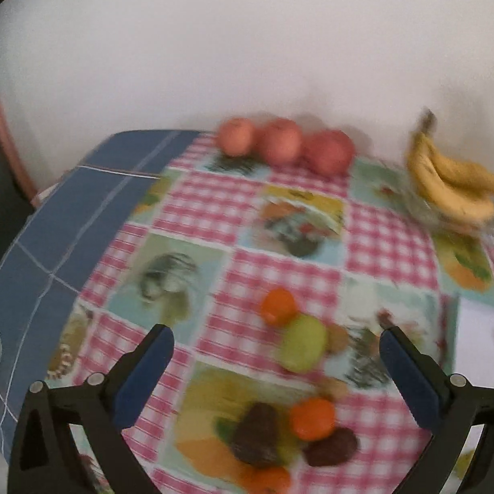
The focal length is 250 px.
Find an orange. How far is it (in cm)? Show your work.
Position in the image: (278, 309)
Opposite edges: (264, 320), (292, 295)
Span in the image = sqrt((292 - 264)^2 + (320 - 295)^2) = 38 px
True span: about 3.5 cm
Distance from the camera = focal length * true span / span in the image = 250 * 3.5 / 38 = 23.0 cm
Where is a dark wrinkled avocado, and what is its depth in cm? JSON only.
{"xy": [253, 445], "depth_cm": 14.6}
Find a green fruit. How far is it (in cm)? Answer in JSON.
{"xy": [302, 347], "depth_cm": 19.1}
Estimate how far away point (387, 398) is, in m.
0.19
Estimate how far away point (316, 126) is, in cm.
40.4
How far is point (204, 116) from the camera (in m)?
0.44
